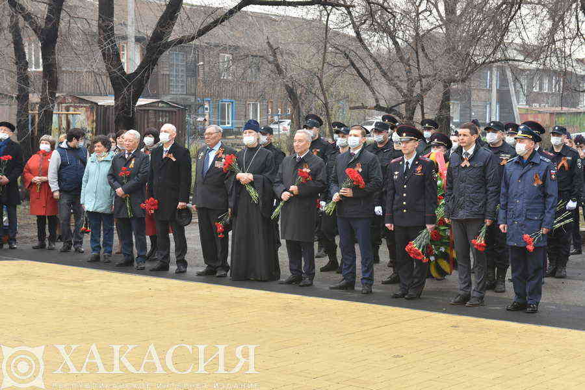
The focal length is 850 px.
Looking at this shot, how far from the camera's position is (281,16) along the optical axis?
846 inches

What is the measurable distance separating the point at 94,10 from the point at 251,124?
14.6 meters

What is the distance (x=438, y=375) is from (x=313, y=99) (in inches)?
768

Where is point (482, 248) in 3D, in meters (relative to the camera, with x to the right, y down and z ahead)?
(2.17, 0.61, 9.67)

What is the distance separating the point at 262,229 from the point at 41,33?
35.9ft

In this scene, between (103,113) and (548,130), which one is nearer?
(103,113)

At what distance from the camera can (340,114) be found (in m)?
30.6

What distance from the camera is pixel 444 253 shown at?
11.3 metres

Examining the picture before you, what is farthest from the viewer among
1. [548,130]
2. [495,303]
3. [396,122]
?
[548,130]

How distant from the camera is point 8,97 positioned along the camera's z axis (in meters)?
23.8

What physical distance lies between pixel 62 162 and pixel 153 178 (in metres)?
2.61

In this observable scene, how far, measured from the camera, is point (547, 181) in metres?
9.26

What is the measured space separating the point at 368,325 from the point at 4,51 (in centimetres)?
1861

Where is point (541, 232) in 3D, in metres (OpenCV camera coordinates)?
(2.70, 0.41, 9.21)

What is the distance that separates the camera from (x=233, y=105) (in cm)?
4747

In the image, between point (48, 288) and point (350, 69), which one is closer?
point (48, 288)

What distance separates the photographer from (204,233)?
476 inches

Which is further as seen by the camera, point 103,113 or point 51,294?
point 103,113

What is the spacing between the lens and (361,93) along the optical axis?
2742 centimetres

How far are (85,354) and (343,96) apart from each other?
2177 cm

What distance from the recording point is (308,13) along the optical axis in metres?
20.8

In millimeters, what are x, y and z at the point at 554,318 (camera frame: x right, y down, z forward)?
(2820, 1325, 9109)

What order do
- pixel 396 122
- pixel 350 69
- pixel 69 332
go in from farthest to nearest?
1. pixel 350 69
2. pixel 396 122
3. pixel 69 332
